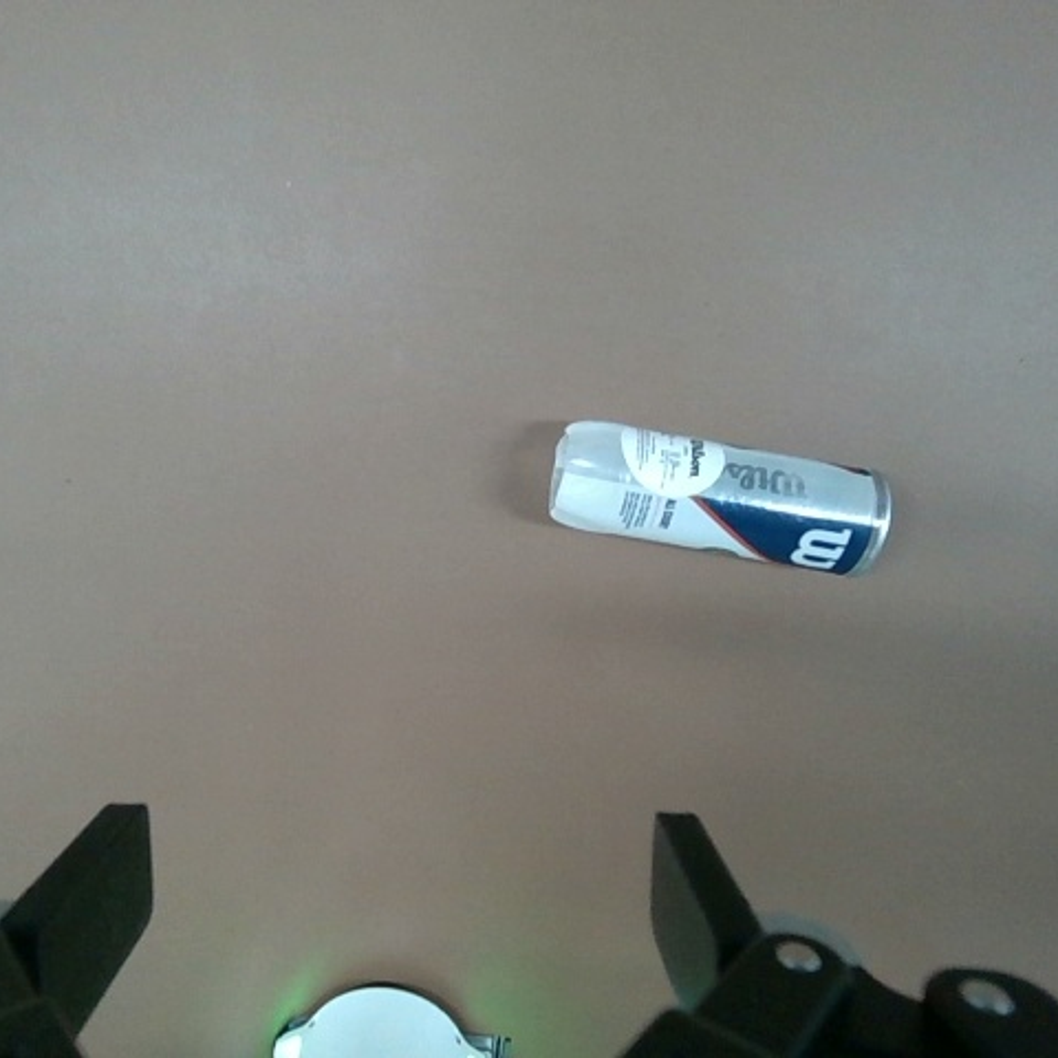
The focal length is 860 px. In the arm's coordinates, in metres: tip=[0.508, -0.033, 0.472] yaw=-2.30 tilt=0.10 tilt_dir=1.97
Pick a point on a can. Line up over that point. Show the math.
Can: pixel (633, 483)
Where the gripper would land: (469, 509)
Gap right in the image ≈ 0.108 m
Gap up in the image ≈ 0.026 m
Image right, in the arm's axes = (cos(yaw), sin(yaw)) = (cos(-2.30), sin(-2.30)) = (-0.666, -0.746)
Image up, in the arm's axes = (-sin(yaw), cos(yaw)) = (0.746, -0.666)
Move = gap right × image right + gap up × image up = 0.108 × (-0.666, -0.746) + 0.026 × (0.746, -0.666) = (-0.053, -0.098) m
Goal = tip + move = (0.508, -0.033) + (-0.053, -0.098) = (0.455, -0.131) m
Distance to move = √((-0.053)² + (-0.098)²) = 0.111 m
Lined up to begin with (within 0.02 m)? 0.111 ≥ 0.02, so no
